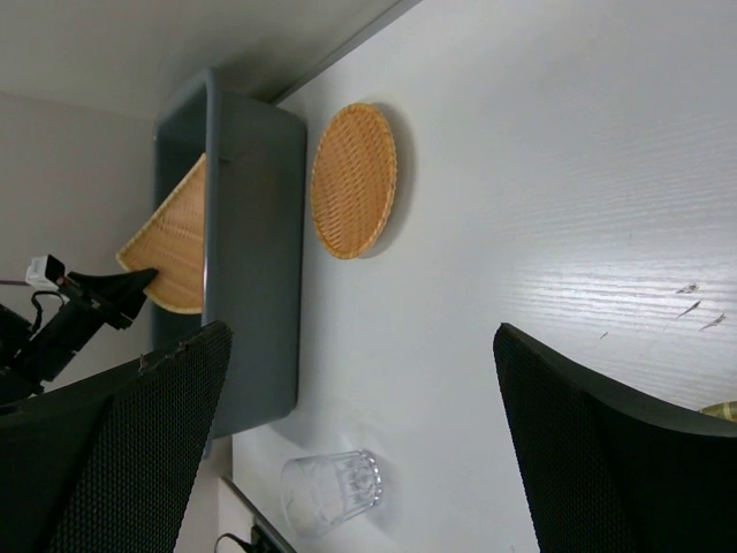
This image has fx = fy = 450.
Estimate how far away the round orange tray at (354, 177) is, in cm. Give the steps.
True size ~ 17.6 cm
Edge pixels: (353, 104), (353, 258)
Apparent size = 258 - 104 = 154 px
Distance from the camera = focal length * true size / apparent size = 450 * 17.6 / 154 = 51.4 cm
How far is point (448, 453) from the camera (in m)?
0.421
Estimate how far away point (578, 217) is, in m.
0.319
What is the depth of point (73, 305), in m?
0.624
